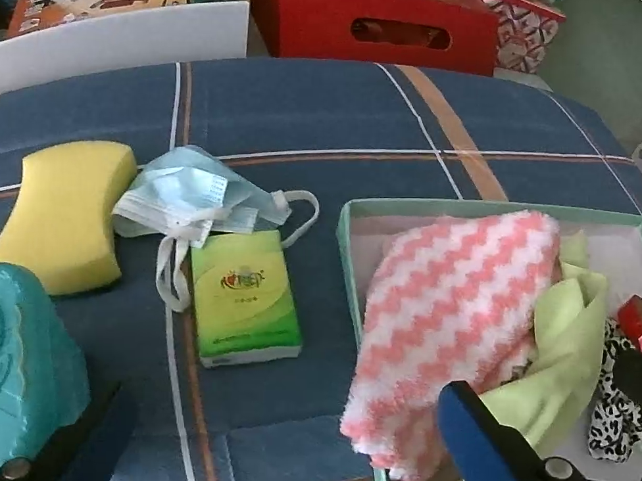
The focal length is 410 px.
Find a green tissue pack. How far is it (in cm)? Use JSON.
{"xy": [245, 307], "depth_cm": 18.6}
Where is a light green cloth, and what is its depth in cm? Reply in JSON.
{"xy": [562, 349], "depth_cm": 14.5}
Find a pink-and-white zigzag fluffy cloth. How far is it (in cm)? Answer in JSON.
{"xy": [456, 309], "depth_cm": 17.1}
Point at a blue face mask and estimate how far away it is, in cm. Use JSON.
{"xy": [193, 200], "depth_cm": 20.6}
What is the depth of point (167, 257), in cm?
20.2
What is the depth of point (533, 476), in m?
0.064
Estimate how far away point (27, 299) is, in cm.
11.9
